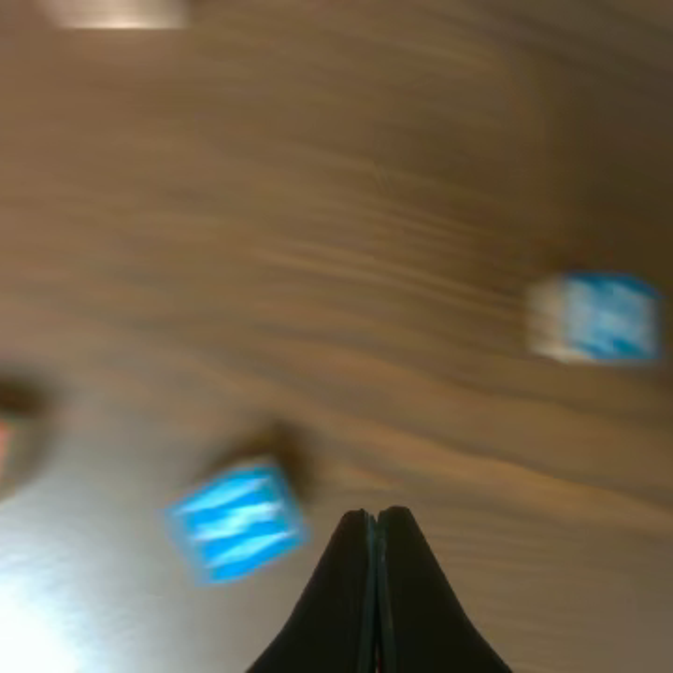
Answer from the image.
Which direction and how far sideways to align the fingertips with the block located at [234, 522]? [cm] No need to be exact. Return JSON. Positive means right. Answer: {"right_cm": -5}
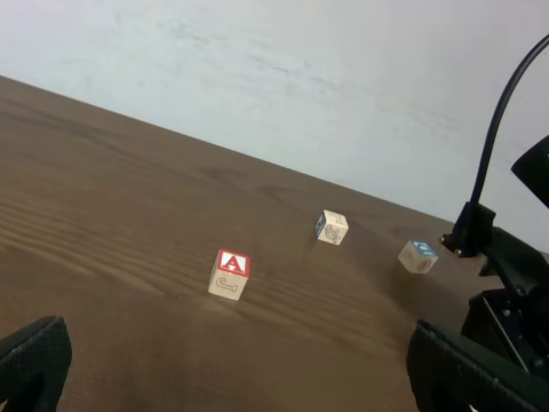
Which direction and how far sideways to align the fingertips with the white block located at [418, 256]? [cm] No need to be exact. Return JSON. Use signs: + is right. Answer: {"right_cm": 23}
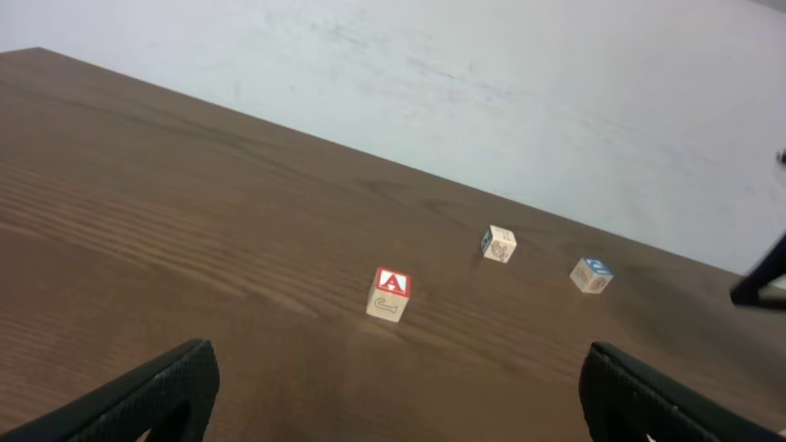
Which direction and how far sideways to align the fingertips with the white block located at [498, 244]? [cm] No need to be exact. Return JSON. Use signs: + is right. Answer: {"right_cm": 12}
